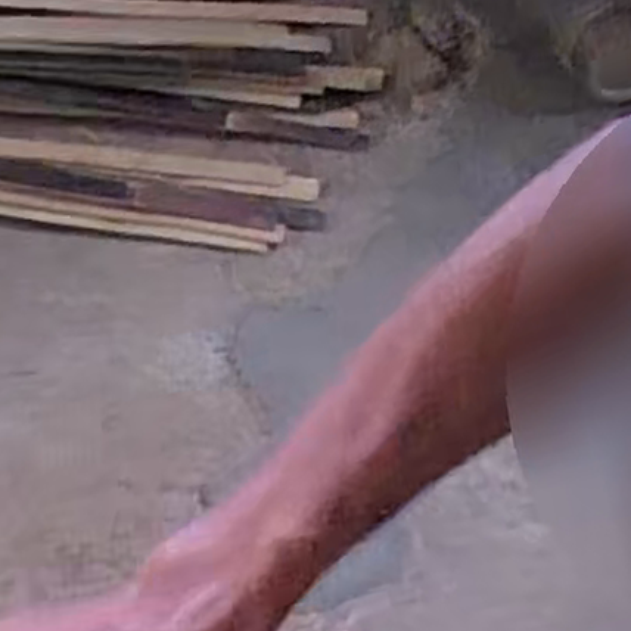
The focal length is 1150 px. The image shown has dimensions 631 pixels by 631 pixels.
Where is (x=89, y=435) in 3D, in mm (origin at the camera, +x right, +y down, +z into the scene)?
(-146, 77, 744)

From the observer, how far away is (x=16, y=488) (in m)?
0.720

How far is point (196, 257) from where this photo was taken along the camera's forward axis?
841 millimetres

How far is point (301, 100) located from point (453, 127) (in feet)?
0.421

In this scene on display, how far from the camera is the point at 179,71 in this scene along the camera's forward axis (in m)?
0.962

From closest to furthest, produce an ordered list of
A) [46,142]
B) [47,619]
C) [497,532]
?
1. [47,619]
2. [497,532]
3. [46,142]

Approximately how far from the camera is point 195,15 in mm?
1008

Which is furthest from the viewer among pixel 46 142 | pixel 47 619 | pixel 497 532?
pixel 46 142

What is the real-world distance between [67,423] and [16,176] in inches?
9.05

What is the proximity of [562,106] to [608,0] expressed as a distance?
0.109m

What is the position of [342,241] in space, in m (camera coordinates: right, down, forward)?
(0.020, -0.056, 0.870)

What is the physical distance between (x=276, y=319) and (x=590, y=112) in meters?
0.353

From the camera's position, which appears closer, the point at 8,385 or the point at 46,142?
the point at 8,385

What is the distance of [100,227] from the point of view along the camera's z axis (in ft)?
2.810

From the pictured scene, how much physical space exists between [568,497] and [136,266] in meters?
0.335

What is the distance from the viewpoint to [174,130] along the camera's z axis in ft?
3.007

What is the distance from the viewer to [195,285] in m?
0.821

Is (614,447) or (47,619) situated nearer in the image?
(47,619)

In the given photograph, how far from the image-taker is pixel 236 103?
0.944 m

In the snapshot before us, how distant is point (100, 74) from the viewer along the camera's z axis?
95.2 centimetres

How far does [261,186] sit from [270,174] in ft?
0.052

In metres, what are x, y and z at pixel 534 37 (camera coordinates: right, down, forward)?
(0.195, -0.248, 1.023)
